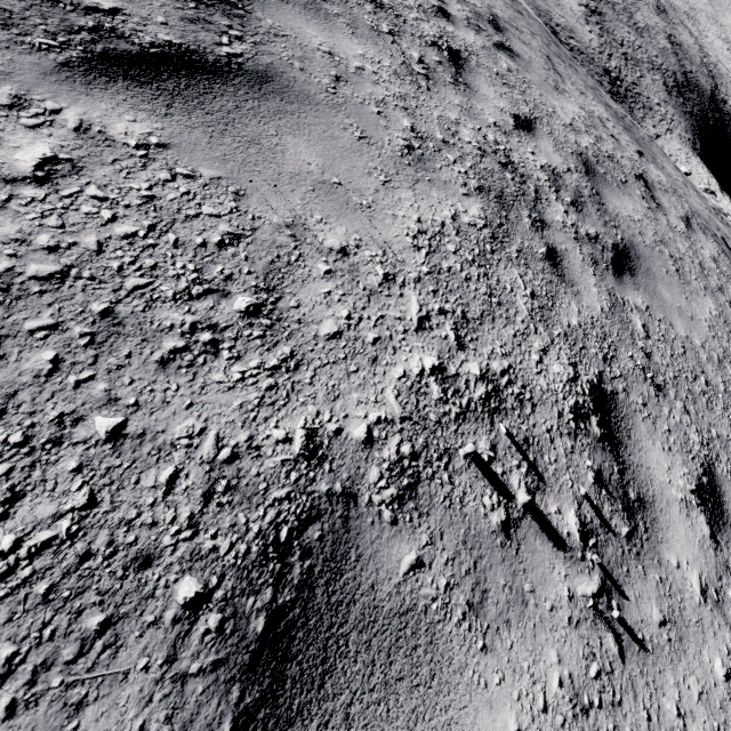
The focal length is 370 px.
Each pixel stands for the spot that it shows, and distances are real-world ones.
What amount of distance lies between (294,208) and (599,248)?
10.6ft

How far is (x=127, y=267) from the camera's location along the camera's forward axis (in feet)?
4.19

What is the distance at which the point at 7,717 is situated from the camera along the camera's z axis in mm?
751

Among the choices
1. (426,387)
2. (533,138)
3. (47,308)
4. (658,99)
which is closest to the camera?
(47,308)

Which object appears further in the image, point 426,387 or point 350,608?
point 426,387

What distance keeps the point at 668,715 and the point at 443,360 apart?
1.77 metres

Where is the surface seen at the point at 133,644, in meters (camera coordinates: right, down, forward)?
(-0.56, 0.67, 0.88)

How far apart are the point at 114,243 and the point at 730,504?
3977mm

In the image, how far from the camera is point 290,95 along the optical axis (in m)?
2.20

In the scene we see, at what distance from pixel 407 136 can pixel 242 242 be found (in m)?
1.83

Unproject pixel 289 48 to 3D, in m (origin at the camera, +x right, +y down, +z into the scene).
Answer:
(-0.50, -2.10, 2.43)

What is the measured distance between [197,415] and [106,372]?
0.94 feet

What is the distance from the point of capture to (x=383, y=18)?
3482mm

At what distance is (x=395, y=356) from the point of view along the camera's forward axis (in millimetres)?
1696

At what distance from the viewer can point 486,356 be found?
2014mm

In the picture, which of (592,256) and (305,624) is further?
(592,256)

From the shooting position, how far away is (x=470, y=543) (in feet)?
4.76

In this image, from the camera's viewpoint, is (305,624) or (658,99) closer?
(305,624)

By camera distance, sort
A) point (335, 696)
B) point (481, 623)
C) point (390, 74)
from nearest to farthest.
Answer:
point (335, 696) < point (481, 623) < point (390, 74)

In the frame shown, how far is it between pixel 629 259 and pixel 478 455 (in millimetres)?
3549

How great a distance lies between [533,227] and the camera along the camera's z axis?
3.07 m

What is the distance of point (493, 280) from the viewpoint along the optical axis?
2404 millimetres

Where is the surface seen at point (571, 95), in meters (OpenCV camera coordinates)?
(3.93, -5.15, 6.96)
